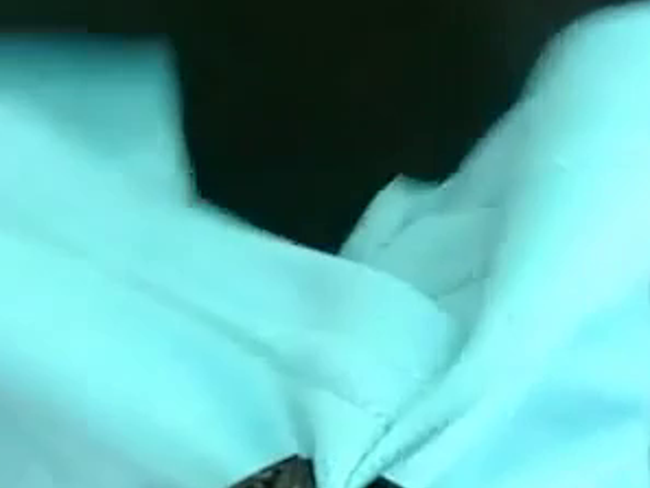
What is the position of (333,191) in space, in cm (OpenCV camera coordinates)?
(0.2, -1.4, 26.0)

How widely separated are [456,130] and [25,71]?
0.110m

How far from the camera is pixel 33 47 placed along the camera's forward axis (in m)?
0.260

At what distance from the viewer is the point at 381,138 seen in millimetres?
258

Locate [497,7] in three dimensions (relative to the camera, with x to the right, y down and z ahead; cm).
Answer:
(4.3, -5.9, 25.5)

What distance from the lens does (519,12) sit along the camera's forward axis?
0.254 metres

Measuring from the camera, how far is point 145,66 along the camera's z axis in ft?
0.850

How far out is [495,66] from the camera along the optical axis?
25.6 centimetres

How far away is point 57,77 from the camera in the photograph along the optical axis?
25.9cm

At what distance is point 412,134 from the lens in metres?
0.258

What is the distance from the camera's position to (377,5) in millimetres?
256

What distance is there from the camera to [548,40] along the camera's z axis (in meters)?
0.255

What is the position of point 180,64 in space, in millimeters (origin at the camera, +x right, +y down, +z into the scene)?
(-36, -45, 259)
